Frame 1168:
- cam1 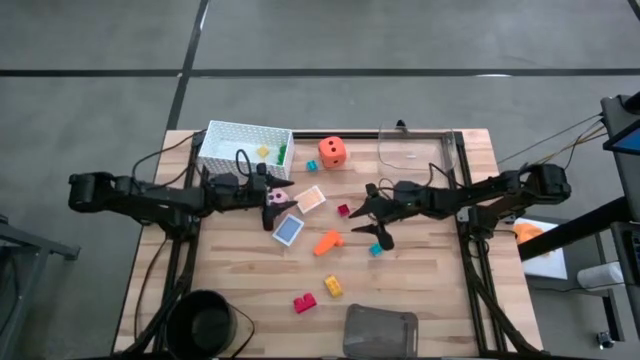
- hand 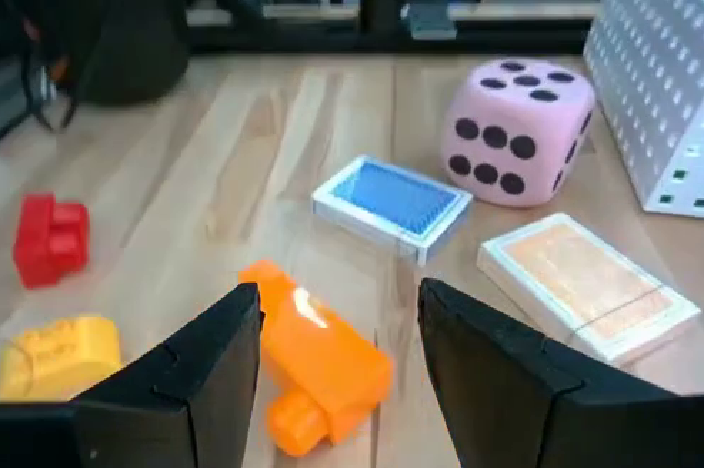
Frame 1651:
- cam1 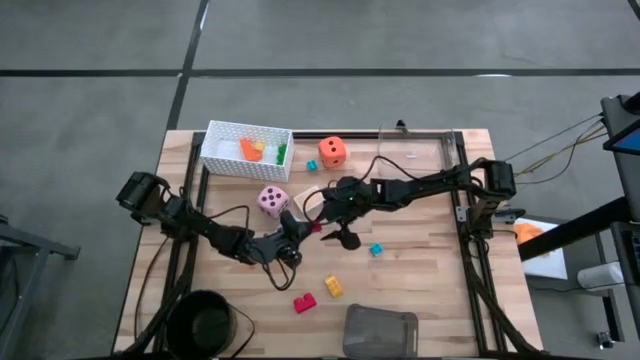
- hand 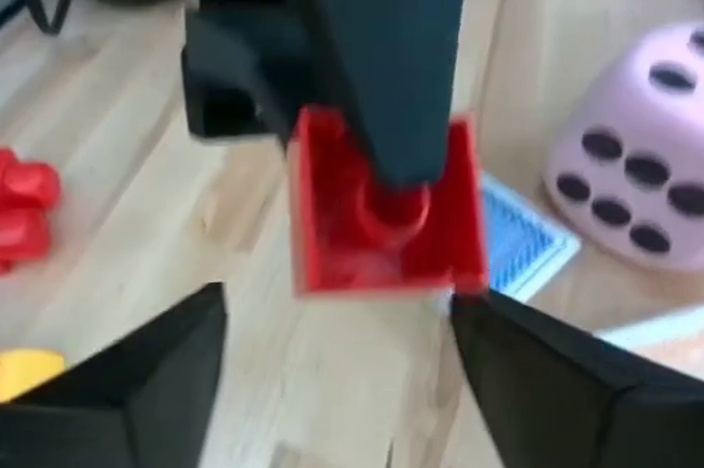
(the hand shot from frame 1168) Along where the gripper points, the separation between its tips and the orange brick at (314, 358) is 8cm.
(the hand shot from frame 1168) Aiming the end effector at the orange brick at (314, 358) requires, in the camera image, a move down.
